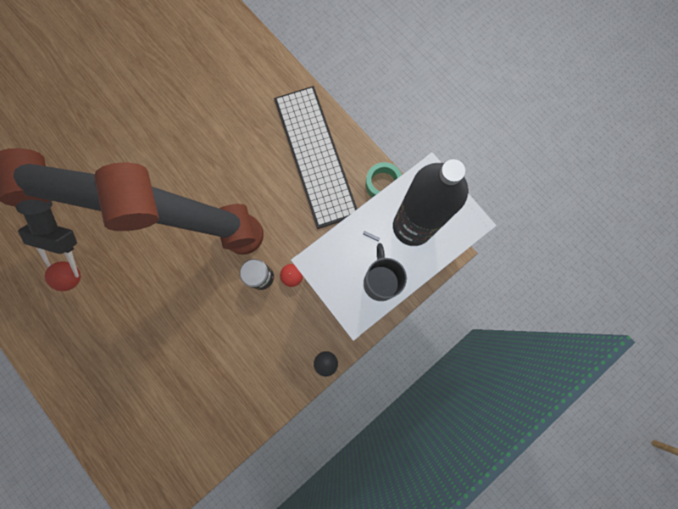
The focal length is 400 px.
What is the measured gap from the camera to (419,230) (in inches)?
27.57

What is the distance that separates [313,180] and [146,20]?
773 mm

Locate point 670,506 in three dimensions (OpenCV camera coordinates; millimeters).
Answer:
(1411, 1068, 1709)

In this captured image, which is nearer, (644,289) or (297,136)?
(297,136)

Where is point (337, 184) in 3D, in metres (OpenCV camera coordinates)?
(-0.004, -0.205, 1.179)

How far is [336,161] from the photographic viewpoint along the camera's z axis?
1.192 metres

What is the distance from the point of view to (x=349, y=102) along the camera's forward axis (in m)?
2.037

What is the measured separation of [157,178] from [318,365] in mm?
729

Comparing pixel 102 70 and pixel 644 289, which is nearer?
pixel 102 70

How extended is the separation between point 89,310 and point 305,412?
1.011 meters

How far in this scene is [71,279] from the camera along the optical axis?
100.6 centimetres

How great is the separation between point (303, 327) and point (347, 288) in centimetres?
35.2

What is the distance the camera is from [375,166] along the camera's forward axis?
1.155 meters

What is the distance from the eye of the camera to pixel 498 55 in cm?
207.5

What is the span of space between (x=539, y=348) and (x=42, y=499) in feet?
6.859

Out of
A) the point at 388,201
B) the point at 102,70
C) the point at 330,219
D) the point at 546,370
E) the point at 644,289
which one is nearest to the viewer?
the point at 388,201

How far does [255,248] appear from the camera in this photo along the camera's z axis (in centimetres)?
114.9

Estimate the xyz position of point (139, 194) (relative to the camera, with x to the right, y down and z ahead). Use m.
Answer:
(-0.346, -0.104, 0.698)

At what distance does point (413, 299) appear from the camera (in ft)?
3.732

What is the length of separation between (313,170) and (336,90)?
1.045 m

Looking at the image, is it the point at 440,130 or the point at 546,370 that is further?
the point at 440,130

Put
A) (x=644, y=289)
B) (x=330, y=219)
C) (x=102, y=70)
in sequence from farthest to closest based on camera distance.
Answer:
(x=644, y=289), (x=102, y=70), (x=330, y=219)

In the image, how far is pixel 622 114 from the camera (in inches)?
79.30
